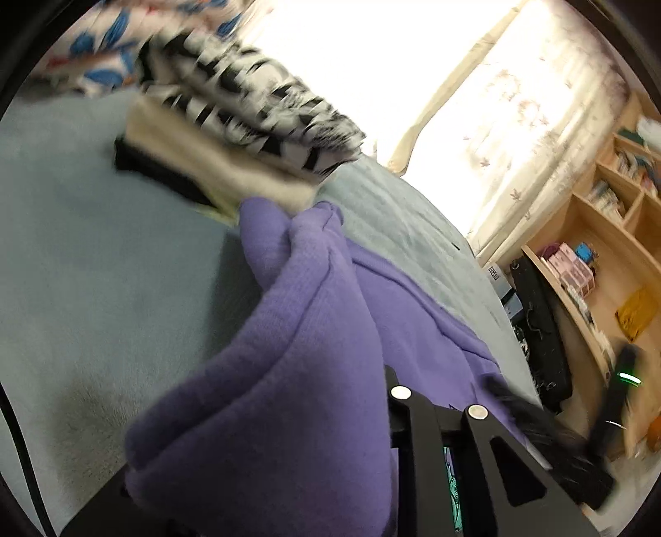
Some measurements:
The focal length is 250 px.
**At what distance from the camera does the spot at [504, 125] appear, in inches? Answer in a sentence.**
Relative to the camera, the spot at [504, 125] sits at a depth of 34.4 inches.

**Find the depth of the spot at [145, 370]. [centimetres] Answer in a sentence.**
Seen from the camera, the spot at [145, 370] lies at a depth of 11.5 centimetres.

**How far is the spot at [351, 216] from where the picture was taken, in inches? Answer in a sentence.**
Measured from the camera, the spot at [351, 216] is 18.0 inches away.

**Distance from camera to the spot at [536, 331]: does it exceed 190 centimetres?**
No.

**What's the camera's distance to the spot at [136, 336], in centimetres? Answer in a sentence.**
In camera coordinates, the spot at [136, 336] has a depth of 12.4 centimetres.

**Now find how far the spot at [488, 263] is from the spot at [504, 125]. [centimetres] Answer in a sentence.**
In the real scene, the spot at [504, 125] and the spot at [488, 263] are separated by 78.6 centimetres, point to point.

